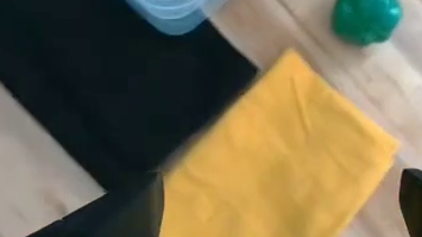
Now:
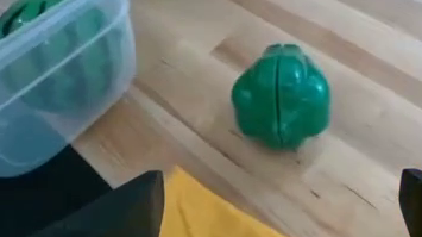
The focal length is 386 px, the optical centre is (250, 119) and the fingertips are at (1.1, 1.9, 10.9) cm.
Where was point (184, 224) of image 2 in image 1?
[292, 86]
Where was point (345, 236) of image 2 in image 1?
[381, 107]
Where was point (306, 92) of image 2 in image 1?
[388, 16]
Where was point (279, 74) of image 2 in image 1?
[377, 0]
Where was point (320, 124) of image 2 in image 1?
[386, 36]
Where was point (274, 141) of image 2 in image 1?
[355, 41]
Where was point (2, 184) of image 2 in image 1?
[166, 38]
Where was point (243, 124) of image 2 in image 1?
[336, 26]
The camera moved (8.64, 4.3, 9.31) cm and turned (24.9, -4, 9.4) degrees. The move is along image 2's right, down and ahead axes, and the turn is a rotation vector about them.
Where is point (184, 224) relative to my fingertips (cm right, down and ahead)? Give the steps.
Same point in image 1: (292, 86)
Lens distortion: small
With the camera's turn undone = (292, 86) rotated by (-24.9, 4, -9.4) degrees = (331, 250)
Disparity in x = 331 - 184 = 147 px
Pixels from centre = 331 - 250 = 81 px
Depth = (focal length · move right - pixels from centre · move ahead) / disparity = (386 · 8.64 - 81 · 9.31) / 147 = (3335.04 - 754.11) / 147 = 2580.93 / 147 = 17.6 cm
Right of the camera = (x - centre x) · depth / focal length = (184 - 250) · 17.6 / 386 = -3.0 cm
Down from the camera = (y - centre y) · depth / focal length = (224 - 119) · 17.6 / 386 = 4.8 cm
Offset = (right, down, depth) - fingertips = (-3.0, 4.8, 17.6) - (1.1, 1.9, 10.9) = (-4.1, 2.9, 6.7) cm
Between the fingers? no
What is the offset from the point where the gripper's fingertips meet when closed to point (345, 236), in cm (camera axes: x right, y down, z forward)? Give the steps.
Same point in image 1: (381, 107)
Lens distortion: small
With the camera's turn undone = (381, 107) rotated by (-24.9, 4, -9.4) degrees = (434, 258)
Disparity in x = 434 - 345 = 89 px
Pixels from centre = 434 - 250 = 184 px
Depth = (focal length · move right - pixels from centre · move ahead) / disparity = (386 · 8.64 - 184 · 9.31) / 89 = (3335.04 - 1713.04) / 89 = 1622 / 89 = 18.2 cm
Right of the camera = (x - centre x) · depth / focal length = (345 - 250) · 18.2 / 386 = 4.5 cm
Down from the camera = (y - centre y) · depth / focal length = (236 - 119) · 18.2 / 386 = 5.5 cm
Offset = (right, down, depth) - fingertips = (4.5, 5.5, 18.2) - (1.1, 1.9, 10.9) = (3.4, 3.6, 7.3) cm
Between the fingers? no
